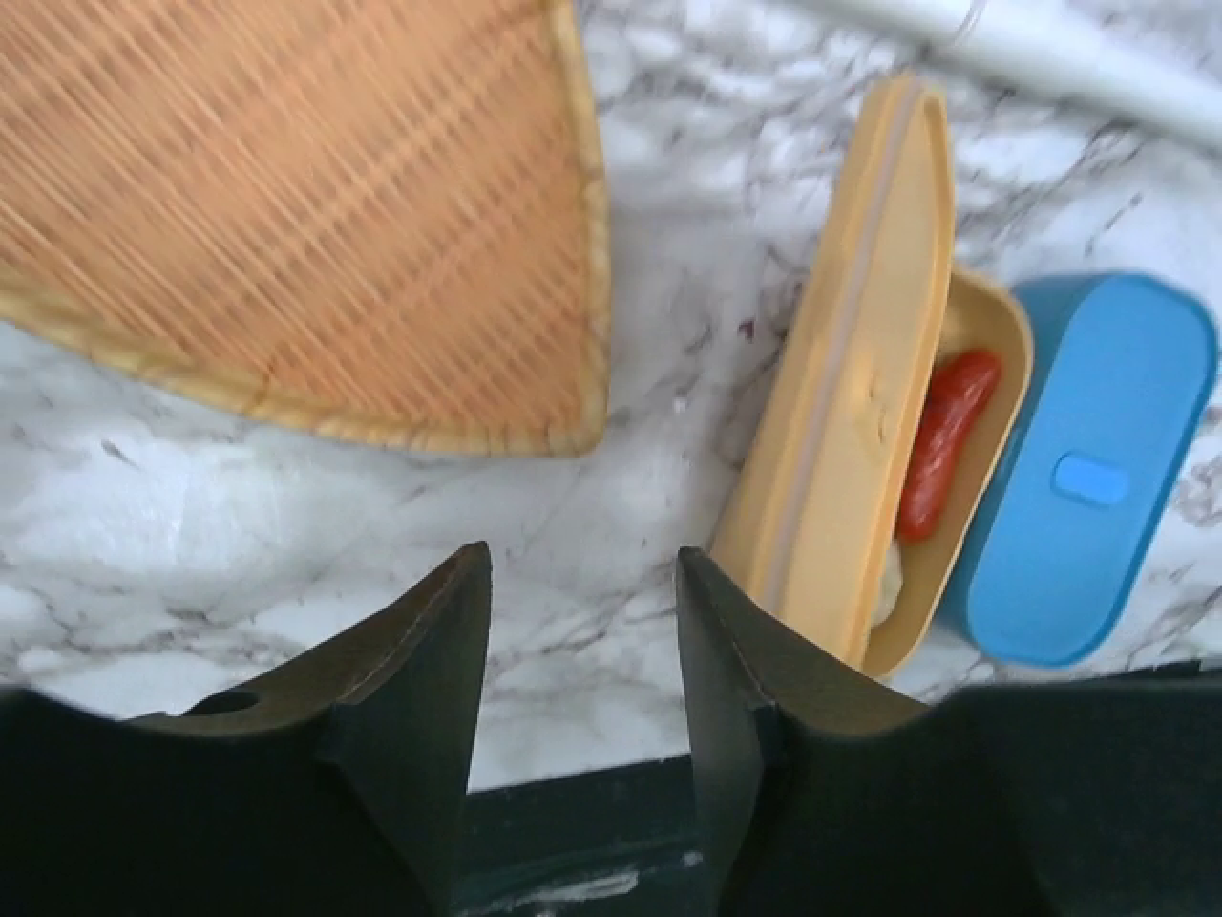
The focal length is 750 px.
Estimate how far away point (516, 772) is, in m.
0.348
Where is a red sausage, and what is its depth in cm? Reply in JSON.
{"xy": [965, 381], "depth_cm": 33.5}
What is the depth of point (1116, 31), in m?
0.354
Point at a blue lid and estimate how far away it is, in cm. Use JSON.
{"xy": [1127, 344], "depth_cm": 33.8}
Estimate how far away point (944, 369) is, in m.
0.342
